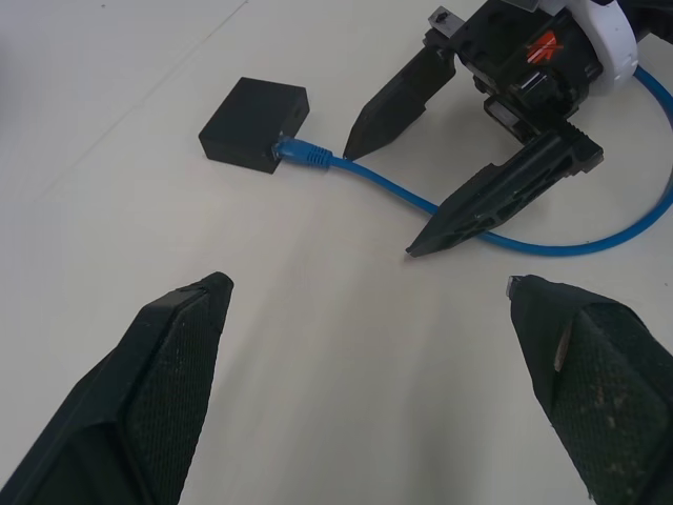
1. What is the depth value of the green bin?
I can't answer that: there isn't a green bin in the photo.
